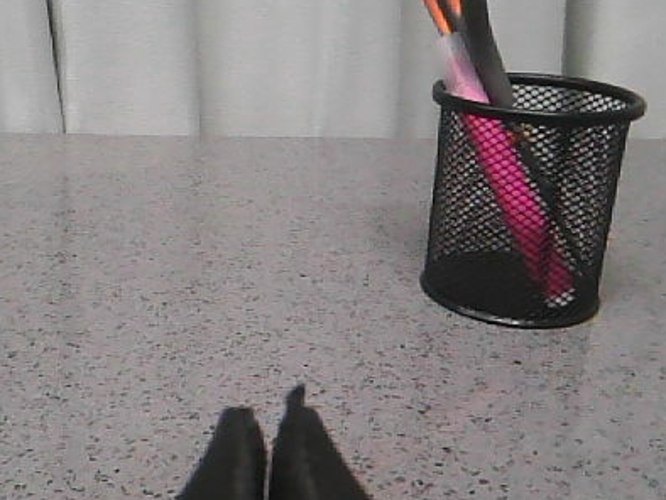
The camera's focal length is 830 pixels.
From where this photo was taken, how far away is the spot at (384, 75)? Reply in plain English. Somewhere near 654 mm.
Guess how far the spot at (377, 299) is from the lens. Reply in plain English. It's roughly 392 mm from the lens.
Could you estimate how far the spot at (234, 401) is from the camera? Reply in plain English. Approximately 305 mm.
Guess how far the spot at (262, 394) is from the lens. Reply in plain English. Maybe 310 mm.
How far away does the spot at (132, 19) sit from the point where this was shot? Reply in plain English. I'd estimate 606 mm.
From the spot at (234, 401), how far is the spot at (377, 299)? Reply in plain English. I'd say 109 mm.
